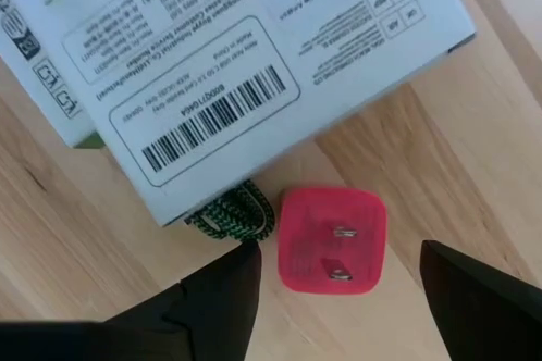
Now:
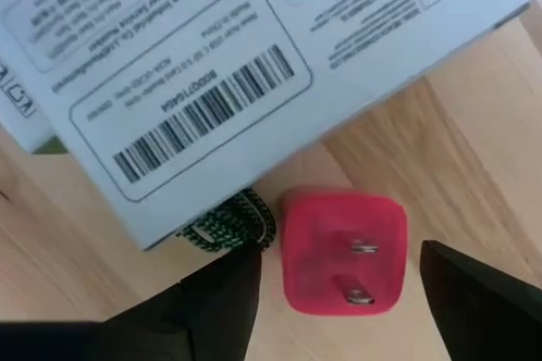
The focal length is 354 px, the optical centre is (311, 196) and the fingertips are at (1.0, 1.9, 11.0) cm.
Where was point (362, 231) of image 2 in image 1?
[348, 221]
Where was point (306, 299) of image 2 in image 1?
[298, 279]
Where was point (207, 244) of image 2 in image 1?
[213, 231]
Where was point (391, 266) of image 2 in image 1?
[372, 252]
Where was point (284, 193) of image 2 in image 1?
[284, 188]
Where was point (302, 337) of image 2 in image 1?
[294, 315]
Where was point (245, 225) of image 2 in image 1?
[247, 216]
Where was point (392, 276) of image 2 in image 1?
[373, 261]
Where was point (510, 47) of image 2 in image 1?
[486, 55]
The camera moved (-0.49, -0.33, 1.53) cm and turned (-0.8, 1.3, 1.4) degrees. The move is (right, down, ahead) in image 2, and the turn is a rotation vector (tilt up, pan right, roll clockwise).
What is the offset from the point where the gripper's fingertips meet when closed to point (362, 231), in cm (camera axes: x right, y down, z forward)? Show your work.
Match in image 1: (348, 221)
Lens distortion: small
With the camera's turn undone = (348, 221) rotated by (0.8, -1.3, -1.4) degrees = (340, 215)
Parallax in x = 340 - 362 = -22 px
Pixels from centre = 340 - 311 = 29 px
Depth = (focal length * move right - pixels from centre * move ahead) / parallax = (354 * (-0.49) - 29 * 1.53) / (-22) = (-173.46 - 44.37) / (-22) = -217.83 / (-22) = 9.9 cm
Right of the camera = (x - centre x) * depth / focal length = (362 - 311) * 9.9 / 354 = 1.4 cm
Down from the camera = (y - centre y) * depth / focal length = (231 - 196) * 9.9 / 354 = 1.0 cm
From the fingertips = (right, down, depth) - fingertips = (1.4, 1.0, 9.9) - (1.0, 1.9, 11.0) = (0.4, -0.9, -1.1) cm
Would closing now pinch that exact spot? maybe
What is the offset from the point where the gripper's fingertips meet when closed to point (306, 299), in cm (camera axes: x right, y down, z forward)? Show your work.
Match in image 1: (298, 279)
Lens distortion: small
With the camera's turn undone = (298, 279) rotated by (0.8, -1.3, -1.4) degrees = (292, 274)
Parallax in y = 274 - 299 = -25 px
Pixels from centre = 274 - 196 = 78 px
Depth = (focal length * move down - pixels from centre * move ahead) / parallax = (354 * (-0.33) - 78 * 1.53) / (-25) = (-116.82 - 119.34) / (-25) = -236.16 / (-25) = 9.4 cm
Right of the camera = (x - centre x) * depth / focal length = (306 - 311) * 9.4 / 354 = -0.1 cm
Down from the camera = (y - centre y) * depth / focal length = (299 - 196) * 9.4 / 354 = 2.7 cm
From the fingertips = (right, down, depth) - fingertips = (-0.1, 2.7, 9.4) - (1.0, 1.9, 11.0) = (-1.1, 0.8, -1.6) cm
Would closing now pinch that exact spot? yes
